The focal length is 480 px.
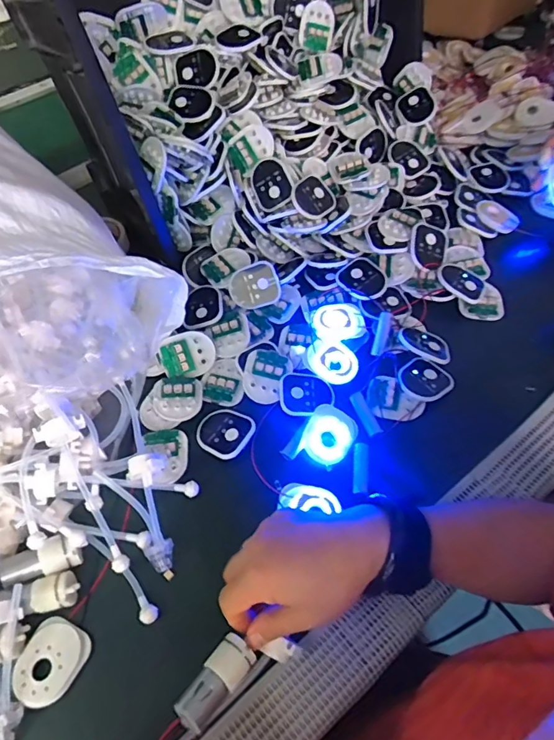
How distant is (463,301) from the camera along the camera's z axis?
558 millimetres

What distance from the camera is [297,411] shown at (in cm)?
48.4

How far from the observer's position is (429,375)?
0.507 meters

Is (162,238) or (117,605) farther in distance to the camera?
(162,238)

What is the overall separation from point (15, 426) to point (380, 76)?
2.103ft

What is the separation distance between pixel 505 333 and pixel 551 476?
18.1cm

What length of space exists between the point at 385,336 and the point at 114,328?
0.298 meters

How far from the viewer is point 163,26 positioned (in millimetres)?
580

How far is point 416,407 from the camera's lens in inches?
19.36

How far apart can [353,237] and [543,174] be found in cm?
26.1

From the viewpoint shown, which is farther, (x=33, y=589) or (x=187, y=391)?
(x=187, y=391)

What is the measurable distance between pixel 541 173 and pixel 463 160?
11.5 cm

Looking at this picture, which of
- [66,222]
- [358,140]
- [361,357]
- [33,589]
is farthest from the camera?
[358,140]

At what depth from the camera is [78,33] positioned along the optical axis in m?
0.410

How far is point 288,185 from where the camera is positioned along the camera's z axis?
0.564 m

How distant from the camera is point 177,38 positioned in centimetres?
57.8

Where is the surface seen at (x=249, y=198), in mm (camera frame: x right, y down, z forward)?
(-33, -209, 585)

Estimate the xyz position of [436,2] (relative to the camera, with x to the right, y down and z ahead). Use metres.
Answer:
(0.325, -0.746, 0.973)

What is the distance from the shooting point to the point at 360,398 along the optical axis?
500 mm

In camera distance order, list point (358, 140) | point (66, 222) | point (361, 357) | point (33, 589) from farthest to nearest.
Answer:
point (358, 140) > point (361, 357) > point (66, 222) > point (33, 589)

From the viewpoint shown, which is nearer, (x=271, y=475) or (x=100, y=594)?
(x=100, y=594)

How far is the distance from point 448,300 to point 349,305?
0.116 metres

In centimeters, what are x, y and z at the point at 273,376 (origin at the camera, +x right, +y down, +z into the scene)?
(-0.4, 0.7, 51.0)
